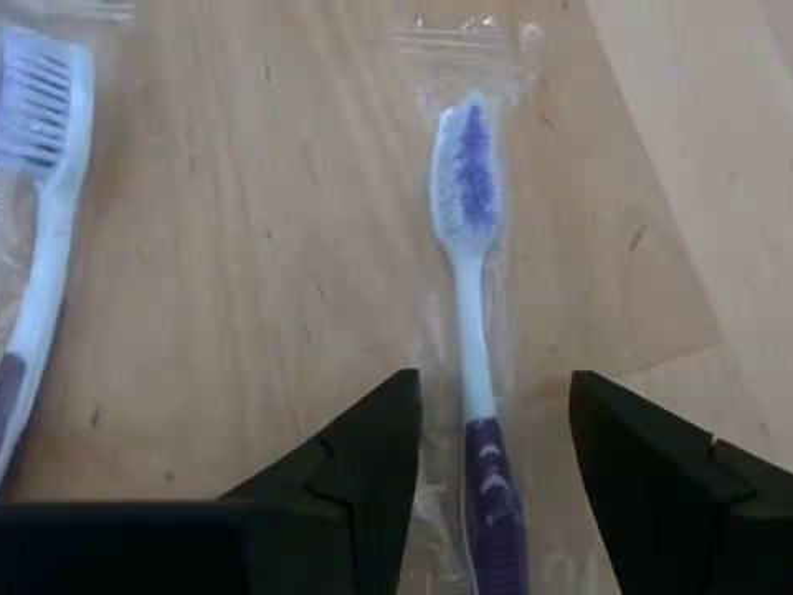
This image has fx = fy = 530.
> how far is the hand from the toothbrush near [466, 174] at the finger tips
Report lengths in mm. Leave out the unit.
46
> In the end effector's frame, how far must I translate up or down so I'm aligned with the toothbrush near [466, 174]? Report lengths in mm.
up: 40
